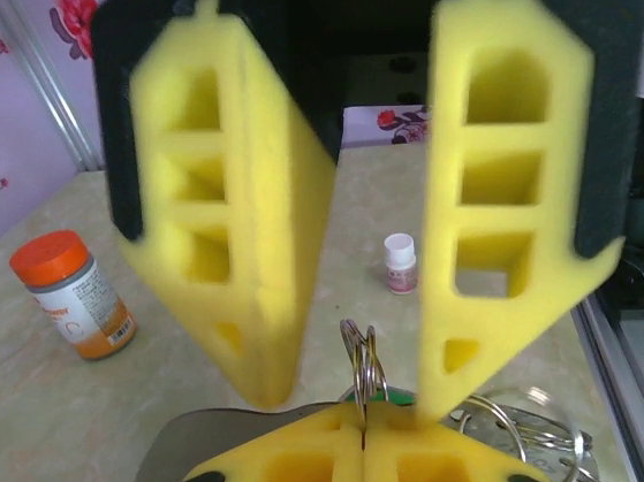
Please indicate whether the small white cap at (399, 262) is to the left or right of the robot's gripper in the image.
right
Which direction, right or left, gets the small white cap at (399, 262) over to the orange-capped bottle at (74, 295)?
left
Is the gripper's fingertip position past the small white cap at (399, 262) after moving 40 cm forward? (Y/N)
Y
